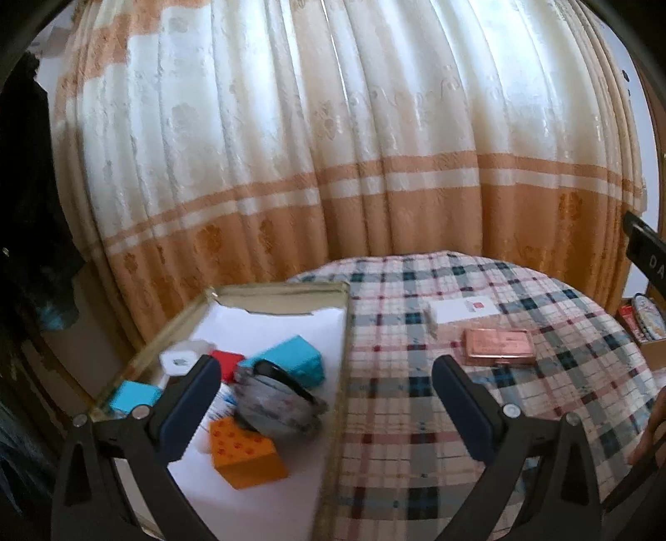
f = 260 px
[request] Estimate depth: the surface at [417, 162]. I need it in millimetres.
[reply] It's about 408 millimetres away.
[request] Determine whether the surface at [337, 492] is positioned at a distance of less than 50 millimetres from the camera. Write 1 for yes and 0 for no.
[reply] 0
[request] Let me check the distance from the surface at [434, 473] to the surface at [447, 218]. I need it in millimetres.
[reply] That's roughly 428 millimetres.
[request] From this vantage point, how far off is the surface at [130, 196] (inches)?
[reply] The camera is 24.3 inches from the surface at [130, 196].
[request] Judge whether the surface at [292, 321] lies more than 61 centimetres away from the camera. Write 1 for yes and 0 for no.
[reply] 0
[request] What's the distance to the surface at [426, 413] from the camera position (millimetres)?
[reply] 174 millimetres from the camera.
